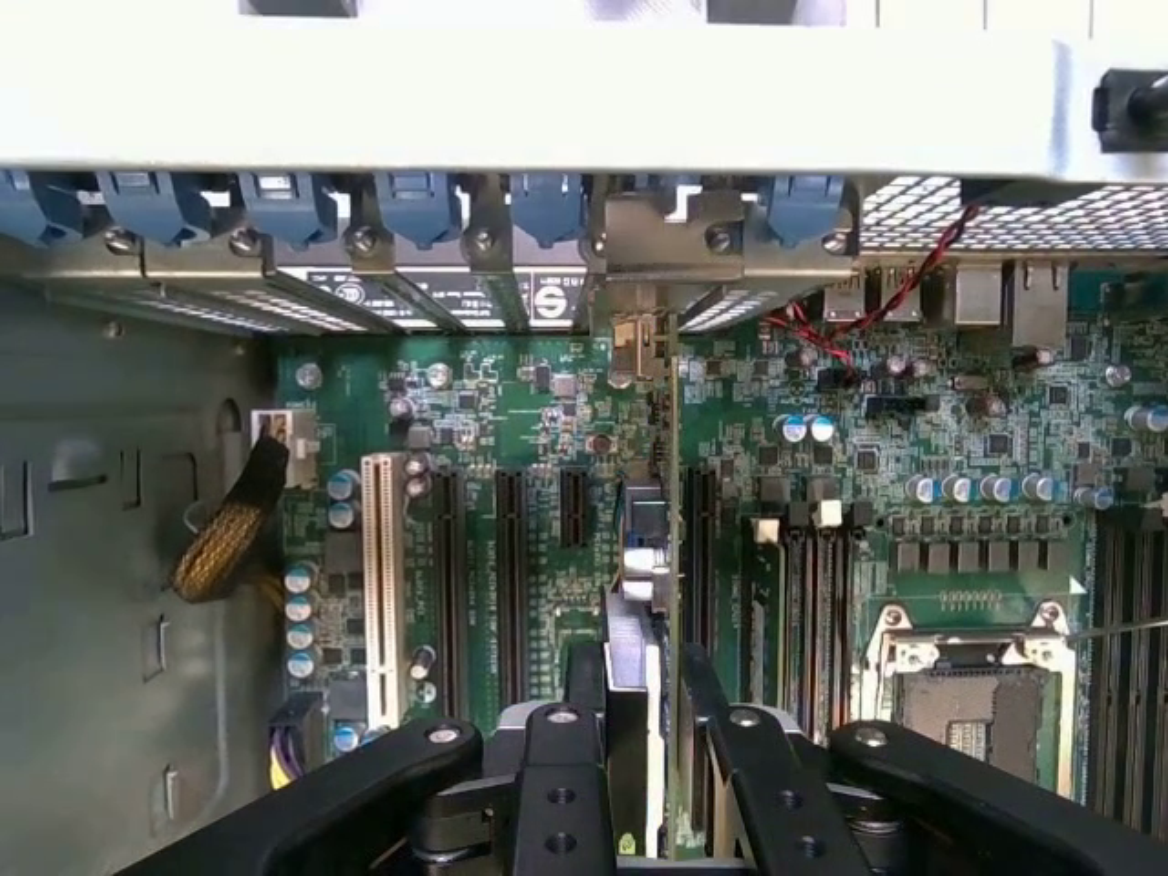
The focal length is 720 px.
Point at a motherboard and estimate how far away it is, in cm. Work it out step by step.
Location: (889, 515)
Endpoints: (287, 561), (1106, 534)
Size in pixels = √((1106 - 287)² + (561 - 534)²) = 819 px
Actual size ≈ 27.5 cm
Distance from the camera = focal length · actual size / size in pixels = 720 · 27.5 / 819 = 24.2 cm
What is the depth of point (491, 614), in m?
0.236
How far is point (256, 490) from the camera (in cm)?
17.2
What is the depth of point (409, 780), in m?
0.091
